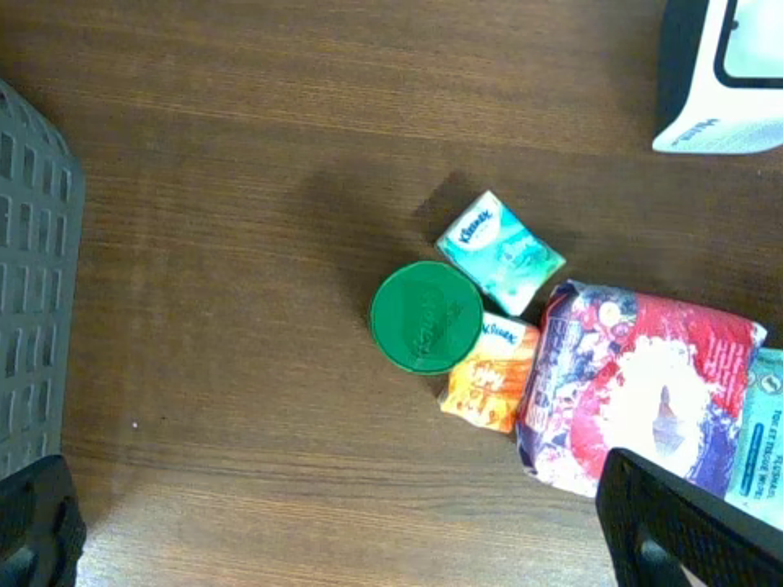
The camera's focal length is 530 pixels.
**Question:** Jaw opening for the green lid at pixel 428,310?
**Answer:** 6.5 centimetres

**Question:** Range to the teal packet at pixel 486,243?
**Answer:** It's 36.0 centimetres away.

